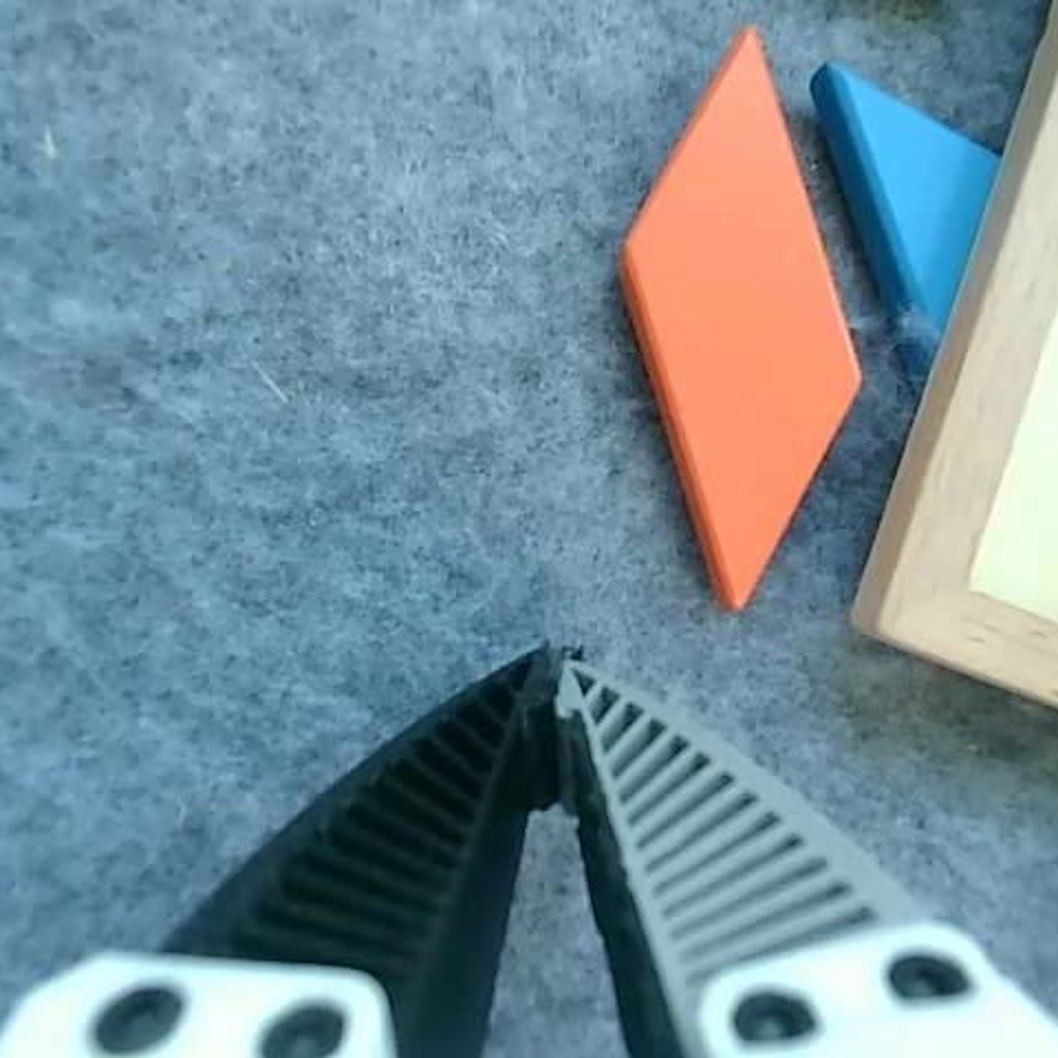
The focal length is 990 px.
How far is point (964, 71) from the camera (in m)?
0.14
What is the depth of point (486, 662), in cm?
13.0
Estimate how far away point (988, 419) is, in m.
0.12
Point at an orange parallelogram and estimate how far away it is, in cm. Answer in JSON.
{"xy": [741, 362], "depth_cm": 12.6}
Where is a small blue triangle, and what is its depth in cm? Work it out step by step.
Position in the image: (913, 186)
Edges: (855, 233), (992, 184)
Size in pixels = sqrt((992 - 855)**2 + (233 - 184)**2) = 145 px
Actual size ~ 1.9 cm
Depth = focal length * actual size / size in pixels = 990 * 1.9 / 145 = 13.0 cm
